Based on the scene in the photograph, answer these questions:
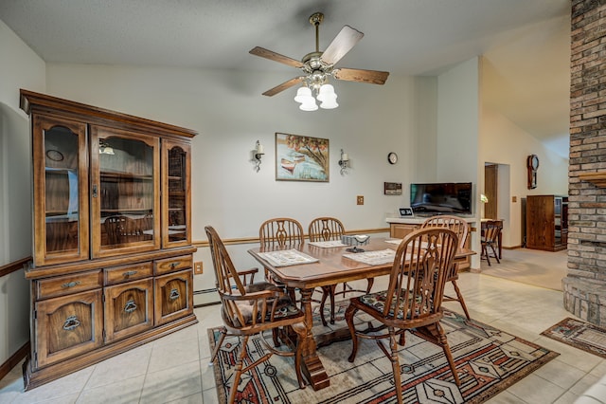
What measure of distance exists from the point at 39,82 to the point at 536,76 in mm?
6429

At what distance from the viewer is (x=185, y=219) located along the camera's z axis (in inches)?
99.8

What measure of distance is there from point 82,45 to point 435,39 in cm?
363

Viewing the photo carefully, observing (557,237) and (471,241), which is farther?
(557,237)

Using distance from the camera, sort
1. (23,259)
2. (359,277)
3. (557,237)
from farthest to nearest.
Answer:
1. (557,237)
2. (23,259)
3. (359,277)

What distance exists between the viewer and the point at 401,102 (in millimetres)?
4395

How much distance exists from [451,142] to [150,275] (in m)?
4.62

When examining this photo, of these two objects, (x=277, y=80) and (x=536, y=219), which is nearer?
(x=277, y=80)

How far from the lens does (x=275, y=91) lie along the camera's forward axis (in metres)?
2.45

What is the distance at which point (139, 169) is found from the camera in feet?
7.61

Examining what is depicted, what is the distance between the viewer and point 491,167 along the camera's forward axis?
6137mm

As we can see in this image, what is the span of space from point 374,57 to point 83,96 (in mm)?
3250

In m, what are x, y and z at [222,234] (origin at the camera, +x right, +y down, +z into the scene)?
(-0.96, 0.39, 3.13)

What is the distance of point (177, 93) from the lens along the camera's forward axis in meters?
2.88

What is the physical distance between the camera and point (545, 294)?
318 cm

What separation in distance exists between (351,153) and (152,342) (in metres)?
3.30

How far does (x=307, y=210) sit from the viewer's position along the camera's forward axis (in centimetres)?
364

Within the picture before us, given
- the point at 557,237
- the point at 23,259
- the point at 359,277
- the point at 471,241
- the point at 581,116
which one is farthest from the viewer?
the point at 557,237

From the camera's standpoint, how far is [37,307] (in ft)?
5.59

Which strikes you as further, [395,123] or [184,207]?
[395,123]

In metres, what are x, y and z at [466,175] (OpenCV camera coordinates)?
(2.59, -0.41, 4.18)

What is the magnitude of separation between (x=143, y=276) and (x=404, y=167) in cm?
399

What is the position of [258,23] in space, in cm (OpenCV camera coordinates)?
(-38, -154, 228)
